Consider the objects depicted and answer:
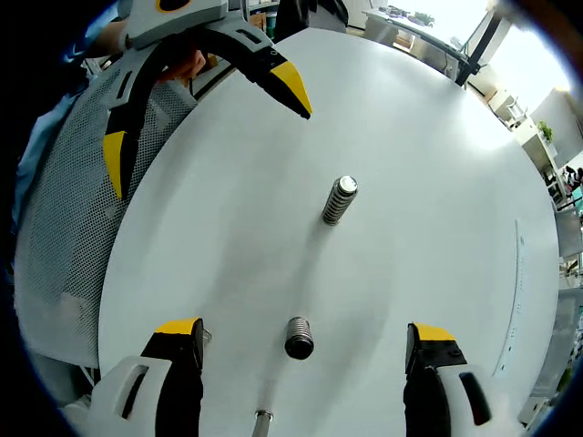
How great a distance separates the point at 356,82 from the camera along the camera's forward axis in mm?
230

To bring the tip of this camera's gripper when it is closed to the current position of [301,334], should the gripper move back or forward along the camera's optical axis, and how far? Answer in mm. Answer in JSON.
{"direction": "back", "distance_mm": 26}

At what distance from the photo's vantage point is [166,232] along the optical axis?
159 millimetres

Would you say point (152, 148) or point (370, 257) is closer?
point (370, 257)

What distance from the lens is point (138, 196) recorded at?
0.168 meters

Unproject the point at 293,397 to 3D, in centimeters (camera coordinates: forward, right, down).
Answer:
(12.6, -0.5, 14.7)

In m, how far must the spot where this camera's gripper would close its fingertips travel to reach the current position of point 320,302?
0.028

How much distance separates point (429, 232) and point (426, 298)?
0.067 m

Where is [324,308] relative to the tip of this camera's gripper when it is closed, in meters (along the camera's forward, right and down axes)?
(0.023, 0.017, 0.000)

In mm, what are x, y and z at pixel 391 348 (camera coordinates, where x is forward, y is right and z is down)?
(140, 84, 106)

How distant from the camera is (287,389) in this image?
128 mm

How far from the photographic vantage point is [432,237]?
16.8 cm

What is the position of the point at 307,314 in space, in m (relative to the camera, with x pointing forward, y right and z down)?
(0.147, 0.006, 0.067)

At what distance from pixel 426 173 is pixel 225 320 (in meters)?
0.262

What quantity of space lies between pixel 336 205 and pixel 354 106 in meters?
0.174

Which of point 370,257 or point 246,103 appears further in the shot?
point 246,103

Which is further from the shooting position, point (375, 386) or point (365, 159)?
point (365, 159)

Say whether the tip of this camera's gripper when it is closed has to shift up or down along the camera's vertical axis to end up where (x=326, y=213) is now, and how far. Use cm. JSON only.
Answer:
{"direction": "up", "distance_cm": 7.7}

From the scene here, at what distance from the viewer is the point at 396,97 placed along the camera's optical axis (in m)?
0.226

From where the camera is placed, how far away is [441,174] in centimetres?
19.0

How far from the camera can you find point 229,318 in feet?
0.469

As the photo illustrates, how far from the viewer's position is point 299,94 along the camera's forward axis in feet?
0.374

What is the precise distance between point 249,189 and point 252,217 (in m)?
0.028

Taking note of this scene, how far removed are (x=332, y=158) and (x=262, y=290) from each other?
0.142 meters

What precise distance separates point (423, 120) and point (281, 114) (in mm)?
214
